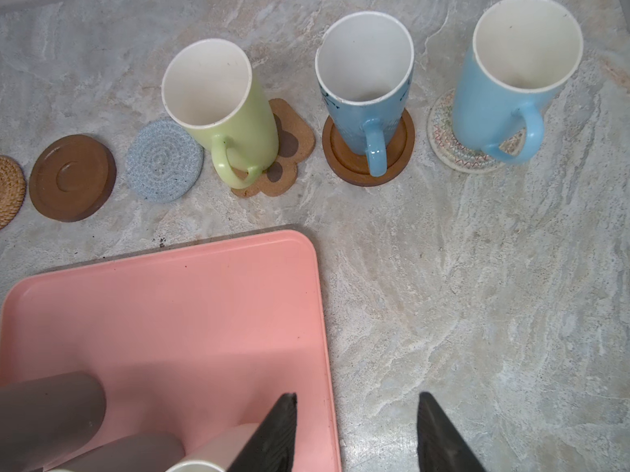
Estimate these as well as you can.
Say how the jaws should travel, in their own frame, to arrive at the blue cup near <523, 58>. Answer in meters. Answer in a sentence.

Using the gripper's own axes, the move from the fingertips to the blue cup near <523, 58> is 0.17 m right, 0.12 m up and 0.24 m forward.

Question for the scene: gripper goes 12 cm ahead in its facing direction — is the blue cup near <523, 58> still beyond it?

yes

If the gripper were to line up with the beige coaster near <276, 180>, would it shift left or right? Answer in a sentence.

Relative to the gripper, the beige coaster near <276, 180> is on the left.

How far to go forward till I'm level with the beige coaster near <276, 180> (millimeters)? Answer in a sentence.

The along-axis distance from the fingertips to the beige coaster near <276, 180> works out to 270 mm.

